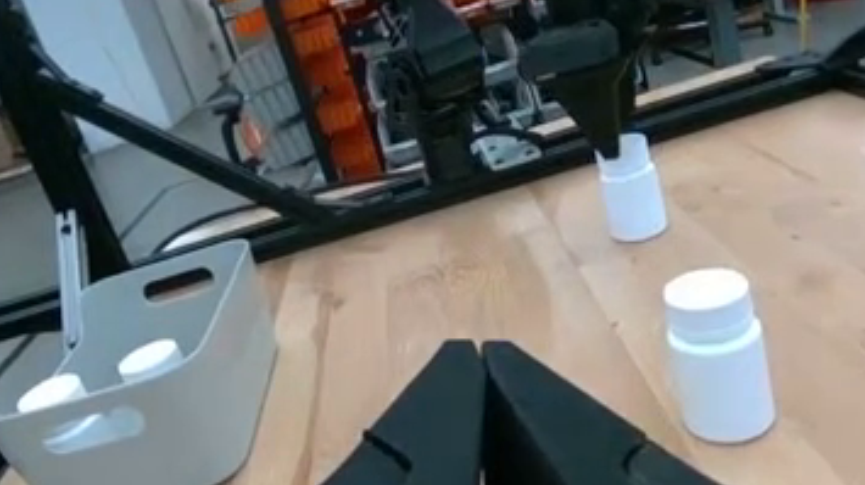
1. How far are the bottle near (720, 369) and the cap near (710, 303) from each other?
~0.031 metres
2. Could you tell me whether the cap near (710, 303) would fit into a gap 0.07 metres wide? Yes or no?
Yes
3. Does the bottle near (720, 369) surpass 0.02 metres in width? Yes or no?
Yes
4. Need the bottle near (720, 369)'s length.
~0.079 metres
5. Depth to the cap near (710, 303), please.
~0.338 metres
